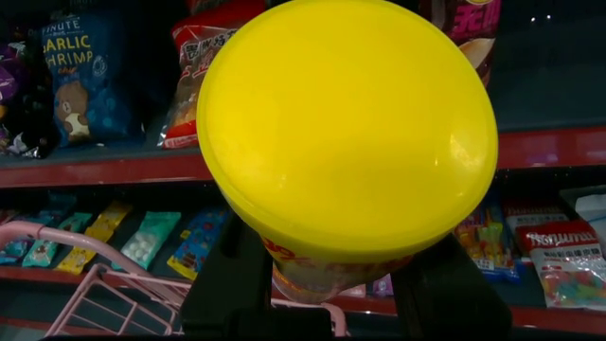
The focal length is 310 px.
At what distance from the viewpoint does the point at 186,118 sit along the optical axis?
1.483ft

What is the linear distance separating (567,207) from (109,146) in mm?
914

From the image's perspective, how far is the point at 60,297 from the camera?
3.514ft

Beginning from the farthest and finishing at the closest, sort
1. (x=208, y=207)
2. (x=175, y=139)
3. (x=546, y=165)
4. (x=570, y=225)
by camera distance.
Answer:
(x=208, y=207) → (x=570, y=225) → (x=175, y=139) → (x=546, y=165)

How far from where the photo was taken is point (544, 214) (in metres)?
0.652

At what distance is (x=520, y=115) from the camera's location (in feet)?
1.090

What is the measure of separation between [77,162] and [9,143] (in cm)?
17.3

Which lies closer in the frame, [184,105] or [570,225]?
[184,105]

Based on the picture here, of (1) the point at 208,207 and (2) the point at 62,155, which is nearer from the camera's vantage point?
(2) the point at 62,155

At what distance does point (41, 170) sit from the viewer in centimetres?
54.5

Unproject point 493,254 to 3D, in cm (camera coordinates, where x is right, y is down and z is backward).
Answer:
(38.0, 15.7, -61.3)

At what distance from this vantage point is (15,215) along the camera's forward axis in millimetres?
1069

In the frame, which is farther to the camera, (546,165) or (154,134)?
(154,134)

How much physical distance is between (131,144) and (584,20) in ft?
2.481

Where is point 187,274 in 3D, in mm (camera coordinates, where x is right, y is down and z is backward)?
(-296, 248, -771)

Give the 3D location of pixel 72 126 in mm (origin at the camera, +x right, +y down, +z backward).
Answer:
(-396, -85, -513)

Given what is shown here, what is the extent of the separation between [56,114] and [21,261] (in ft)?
2.204

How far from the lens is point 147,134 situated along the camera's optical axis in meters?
0.529

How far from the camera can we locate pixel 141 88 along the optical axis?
60.3 cm

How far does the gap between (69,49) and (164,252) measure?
54.1 centimetres

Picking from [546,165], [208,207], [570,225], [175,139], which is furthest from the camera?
[208,207]

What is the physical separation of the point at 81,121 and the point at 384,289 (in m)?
0.646

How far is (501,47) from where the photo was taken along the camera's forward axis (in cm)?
46.6
